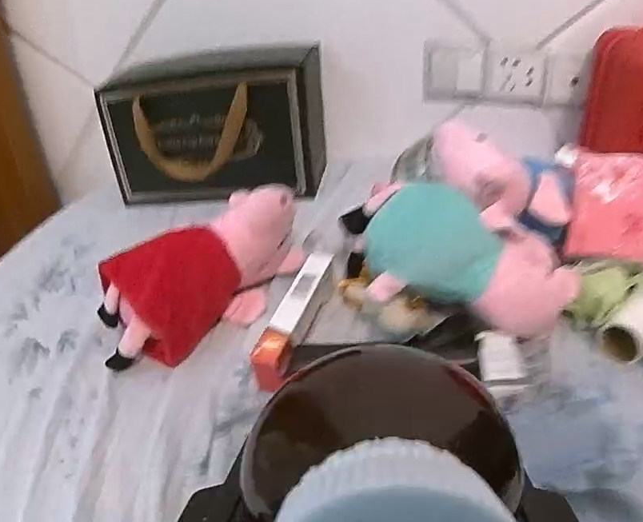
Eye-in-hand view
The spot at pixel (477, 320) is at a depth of 378 millimeters.
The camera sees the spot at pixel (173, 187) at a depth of 623 millimeters.
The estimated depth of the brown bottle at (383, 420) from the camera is 84 millimeters.
